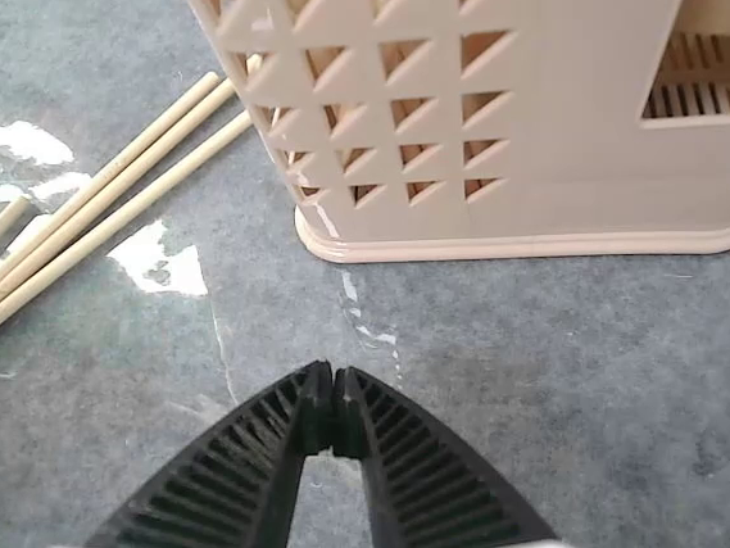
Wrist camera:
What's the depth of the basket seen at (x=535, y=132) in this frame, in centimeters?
About 13.3 centimeters from the camera.

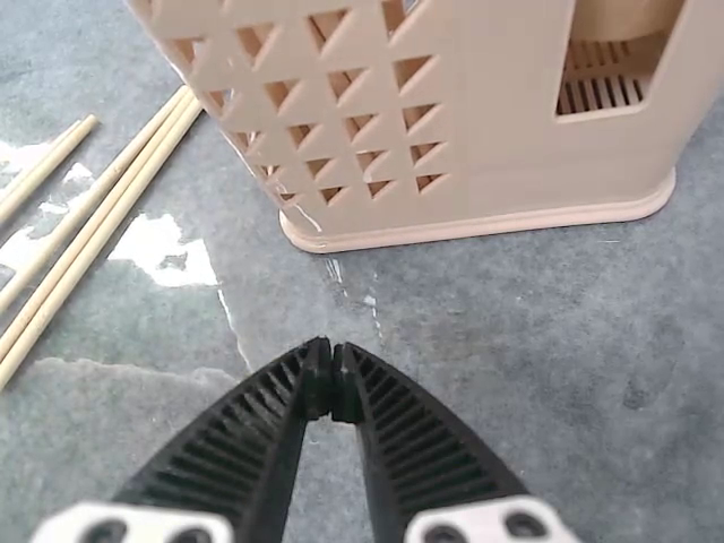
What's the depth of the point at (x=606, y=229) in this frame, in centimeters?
About 18.2 centimeters from the camera.

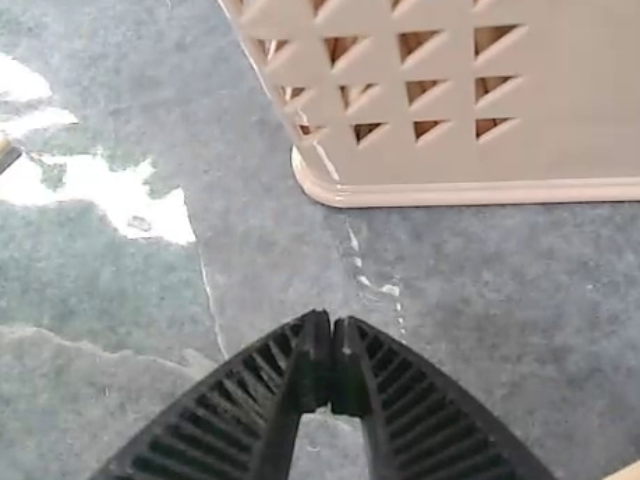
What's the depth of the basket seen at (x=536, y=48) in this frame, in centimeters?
About 12.4 centimeters from the camera.

